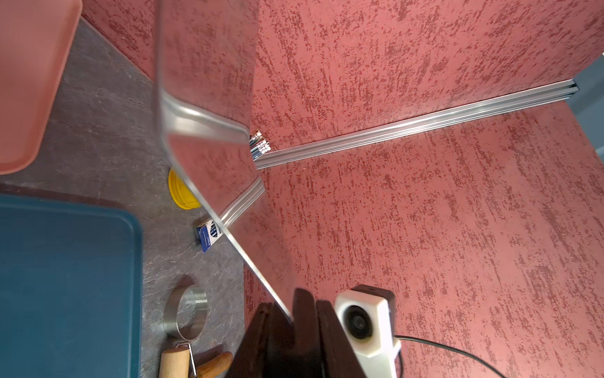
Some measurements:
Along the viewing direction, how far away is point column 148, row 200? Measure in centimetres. 37.1 centimetres
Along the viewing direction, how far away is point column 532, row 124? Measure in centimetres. 64.3 centimetres
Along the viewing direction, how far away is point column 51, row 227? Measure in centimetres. 23.8 centimetres
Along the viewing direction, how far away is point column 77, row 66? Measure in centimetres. 28.8 centimetres
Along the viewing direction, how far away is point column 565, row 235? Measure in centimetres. 56.0 centimetres
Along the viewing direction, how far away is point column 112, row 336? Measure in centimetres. 28.3 centimetres
